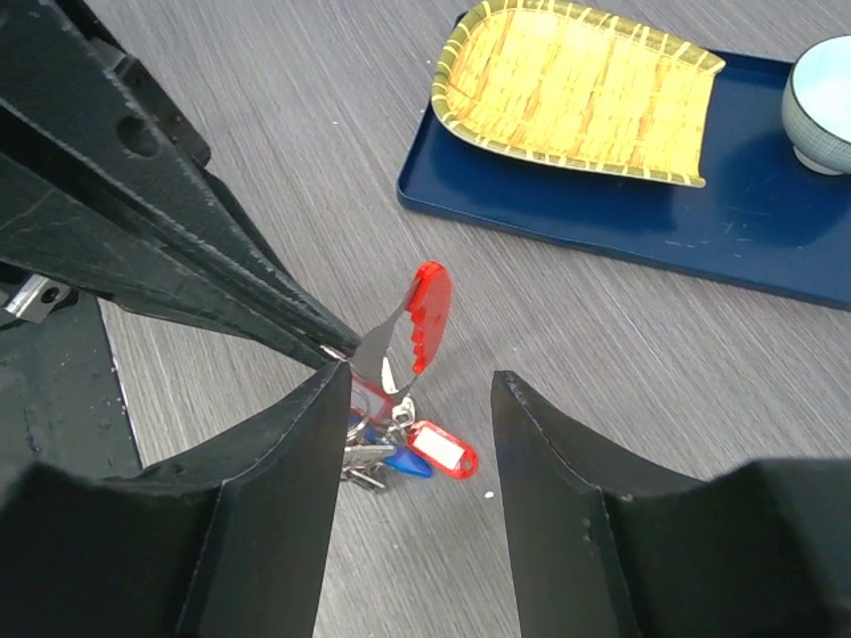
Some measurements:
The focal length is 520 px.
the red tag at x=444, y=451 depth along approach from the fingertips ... 5.2 cm
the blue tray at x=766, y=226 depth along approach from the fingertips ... 21.3 cm
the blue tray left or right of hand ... right
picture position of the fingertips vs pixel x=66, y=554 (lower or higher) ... higher
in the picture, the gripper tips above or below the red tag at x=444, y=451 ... above
